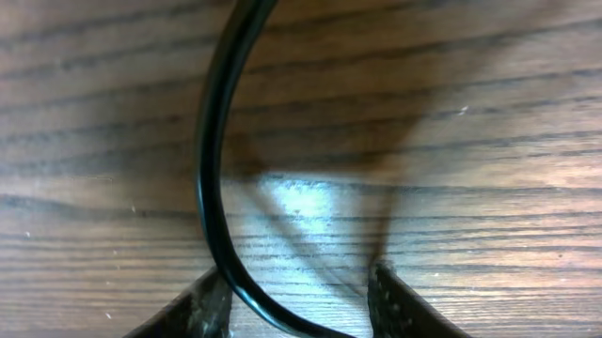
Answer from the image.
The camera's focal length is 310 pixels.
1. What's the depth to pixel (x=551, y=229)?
8.3 centimeters.
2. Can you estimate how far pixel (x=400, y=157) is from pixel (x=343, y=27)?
3.1 centimeters.
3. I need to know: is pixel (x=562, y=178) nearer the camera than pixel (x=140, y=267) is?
Yes.
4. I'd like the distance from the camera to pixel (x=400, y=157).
7.0 centimeters.
